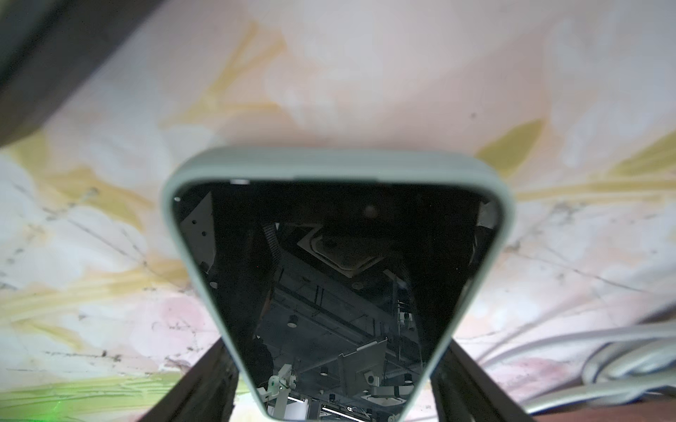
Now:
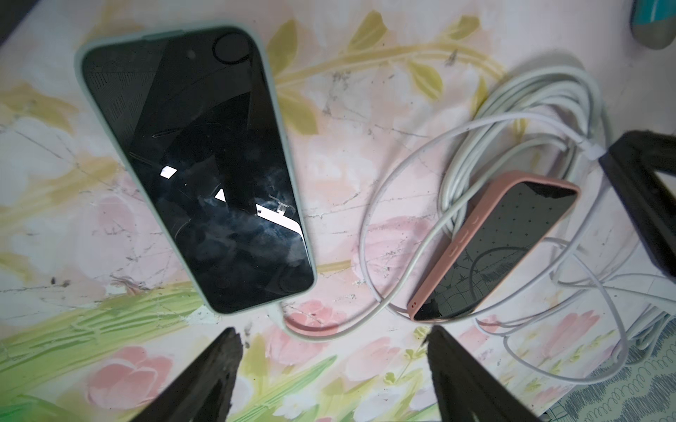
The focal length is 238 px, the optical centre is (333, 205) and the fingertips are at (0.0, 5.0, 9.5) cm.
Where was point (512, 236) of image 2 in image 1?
out of view
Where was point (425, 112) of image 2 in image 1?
[665, 265]
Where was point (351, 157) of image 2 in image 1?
[513, 298]
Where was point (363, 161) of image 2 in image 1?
[525, 304]
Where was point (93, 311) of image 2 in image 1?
[142, 378]
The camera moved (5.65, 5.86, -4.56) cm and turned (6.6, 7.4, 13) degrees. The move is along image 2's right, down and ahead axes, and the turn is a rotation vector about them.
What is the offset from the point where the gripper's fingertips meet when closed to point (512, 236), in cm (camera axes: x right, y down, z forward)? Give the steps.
In image 1: out of view, so can't triangulate
Estimated depth ≈ 17.4 cm
Right of the camera ≈ 13.1 cm
Down from the camera ≈ 2.1 cm
Offset = (right, down, depth) - fingertips = (13.1, 2.1, 17.4) - (0.0, 5.0, 9.5) = (13.1, -2.9, 7.9) cm
If I closed now, would that point be between the fingertips? no
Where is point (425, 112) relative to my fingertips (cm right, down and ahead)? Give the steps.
In image 1: (665, 265)
Lens distortion: small
Without the rotation = (665, 265) rotated by (-6.6, -7.4, -13) degrees = (599, 219)
Shift in x = 599 - 425 = 174 px
Pixels from centre = 599 - 333 = 266 px
Depth = (focal length * move right - pixels from centre * move ahead) / shift = (238 * 5.65 - 266 * (-4.56)) / 174 = (1344.7 - (-1212.96)) / 174 = 2557.66 / 174 = 14.7 cm
Right of the camera ≈ 5.7 cm
Down from the camera ≈ -5.4 cm
Offset = (right, down, depth) - fingertips = (5.7, -5.4, 14.7) - (0.0, 5.0, 9.5) = (5.7, -10.4, 5.2) cm
If I closed now, would that point be between the fingertips? no
